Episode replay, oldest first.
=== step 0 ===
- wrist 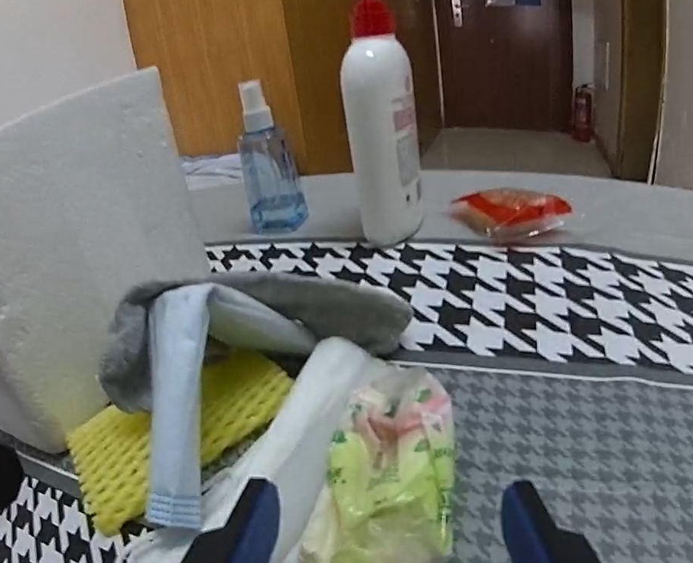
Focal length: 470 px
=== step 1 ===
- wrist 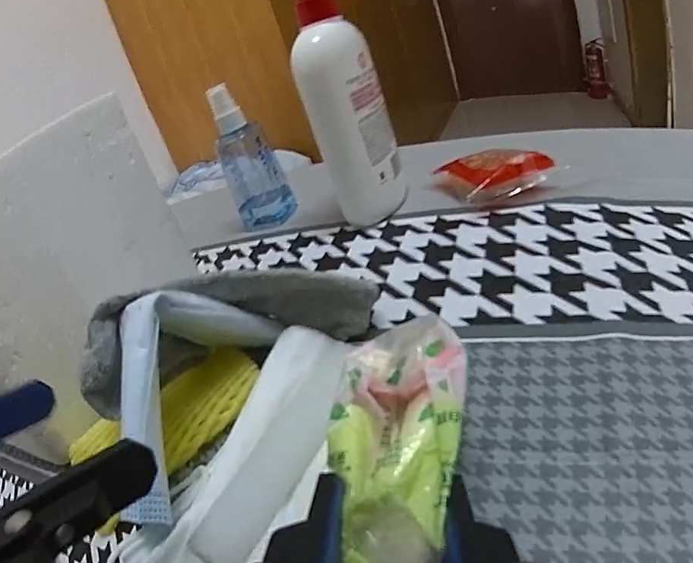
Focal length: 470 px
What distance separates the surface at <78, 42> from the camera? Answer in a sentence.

The depth is 1.216 metres.

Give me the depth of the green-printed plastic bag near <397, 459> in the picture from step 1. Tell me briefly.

Roughly 0.111 metres from the viewpoint.

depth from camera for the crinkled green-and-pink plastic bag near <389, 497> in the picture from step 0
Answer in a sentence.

It's 0.127 metres away.

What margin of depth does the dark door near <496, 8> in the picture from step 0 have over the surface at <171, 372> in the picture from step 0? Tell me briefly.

Something like 2.874 metres.

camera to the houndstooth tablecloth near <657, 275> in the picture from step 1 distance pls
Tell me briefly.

Around 0.199 metres.

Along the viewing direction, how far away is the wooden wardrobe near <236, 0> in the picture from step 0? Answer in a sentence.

The camera is 1.222 metres from the wooden wardrobe near <236, 0> in the picture from step 0.

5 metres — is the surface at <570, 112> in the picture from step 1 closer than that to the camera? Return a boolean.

true

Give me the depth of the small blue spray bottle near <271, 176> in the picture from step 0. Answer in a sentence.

I'd estimate 0.371 metres.

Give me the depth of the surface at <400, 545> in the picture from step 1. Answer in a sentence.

The camera is 0.100 metres from the surface at <400, 545> in the picture from step 1.

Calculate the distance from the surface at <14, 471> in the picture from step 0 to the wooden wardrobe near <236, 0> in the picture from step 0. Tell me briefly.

About 1.480 metres apart.

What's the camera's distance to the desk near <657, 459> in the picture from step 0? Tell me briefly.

0.147 metres from the camera.

